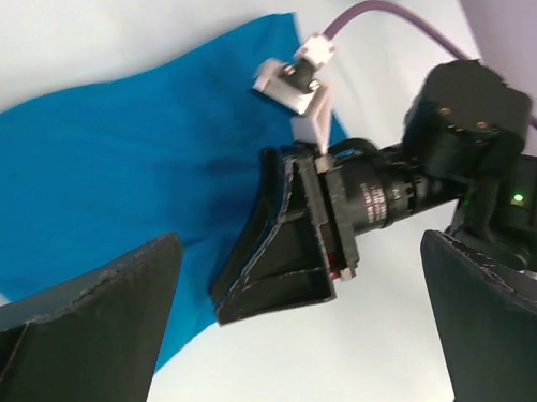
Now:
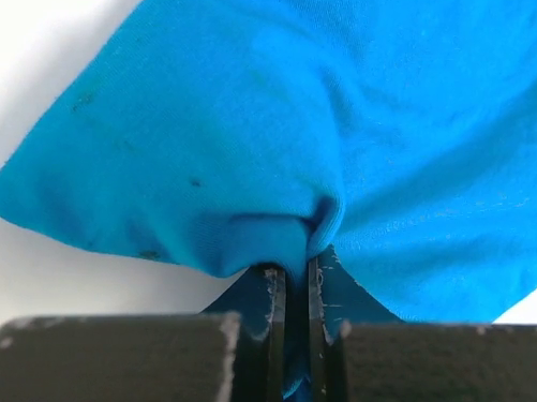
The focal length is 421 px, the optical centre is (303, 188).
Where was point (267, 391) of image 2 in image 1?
on the gripper
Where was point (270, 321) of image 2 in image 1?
on the gripper
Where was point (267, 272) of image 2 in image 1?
on the gripper
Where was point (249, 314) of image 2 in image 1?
on the gripper
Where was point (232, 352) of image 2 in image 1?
on the gripper
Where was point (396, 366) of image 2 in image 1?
on the gripper
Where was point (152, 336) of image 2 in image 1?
on the gripper
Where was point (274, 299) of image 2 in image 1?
on the gripper
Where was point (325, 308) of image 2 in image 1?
on the gripper
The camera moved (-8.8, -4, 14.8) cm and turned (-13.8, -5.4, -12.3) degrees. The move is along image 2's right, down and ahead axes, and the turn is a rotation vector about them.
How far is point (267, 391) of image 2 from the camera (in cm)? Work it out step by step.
Match in image 1: it moves with the camera, so can't triangulate
Estimated depth ≈ 5.6 cm
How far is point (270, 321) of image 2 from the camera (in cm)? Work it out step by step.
Match in image 1: it moves with the camera, so can't triangulate
Estimated depth ≈ 7.4 cm
